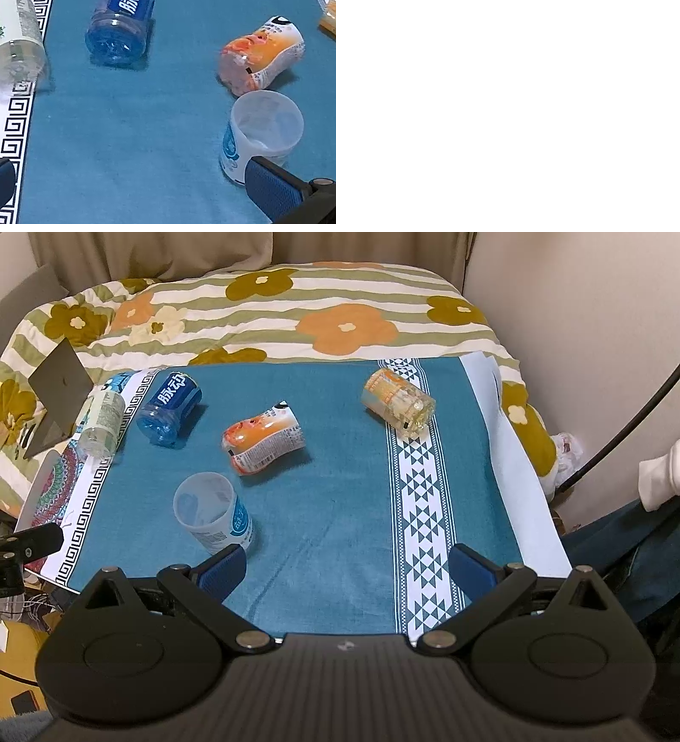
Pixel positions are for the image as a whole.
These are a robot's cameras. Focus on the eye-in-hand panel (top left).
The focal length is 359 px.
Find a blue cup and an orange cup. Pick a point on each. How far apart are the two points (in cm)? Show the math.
Blue cup: pixel (121, 22), depth ≈ 35.9 cm
Orange cup: pixel (261, 54), depth ≈ 33.4 cm
Difference in the image plane ≈ 14.1 cm
Depth difference = 35.9 − 33.4 = 2.5 cm
Distance = √(difference in the image plane² + depth difference²) = √(14.1² + 2.5²) = 14.3 cm
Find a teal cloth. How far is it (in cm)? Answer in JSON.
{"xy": [137, 130], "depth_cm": 34.7}
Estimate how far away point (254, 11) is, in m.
0.45
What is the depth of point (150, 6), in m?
0.39
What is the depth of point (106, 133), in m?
0.35
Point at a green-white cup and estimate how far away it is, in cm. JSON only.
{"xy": [12, 39], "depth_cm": 33.9}
